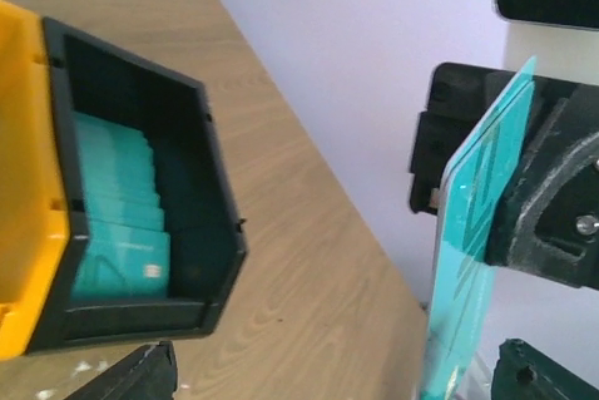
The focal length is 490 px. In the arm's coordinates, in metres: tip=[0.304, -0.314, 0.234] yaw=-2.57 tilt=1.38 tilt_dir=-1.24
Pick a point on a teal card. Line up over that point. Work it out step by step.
Teal card: pixel (479, 171)
Where the gripper would land: (332, 372)
Gap right in the image ≈ -0.008 m (measured in the arm's xy plane; from this camera angle, the point appears right of the landing spot)
Gap up in the image ≈ 0.021 m
Image right, in the arm's axes = (cos(yaw), sin(yaw)) = (cos(-2.57), sin(-2.57)) = (-0.841, -0.541)
Image up, in the arm's axes = (-sin(yaw), cos(yaw)) = (0.541, -0.841)
Move = gap right * image right + gap up * image up = -0.008 * (-0.841, -0.541) + 0.021 * (0.541, -0.841) = (0.018, -0.013) m
Target = tip + move = (0.304, -0.314) + (0.018, -0.013) = (0.322, -0.327) m
Distance to move = sqrt(0.018^2 + (-0.013)^2) = 0.022 m
Already lined up (within 0.02 m)? 0.022 >= 0.02, so no
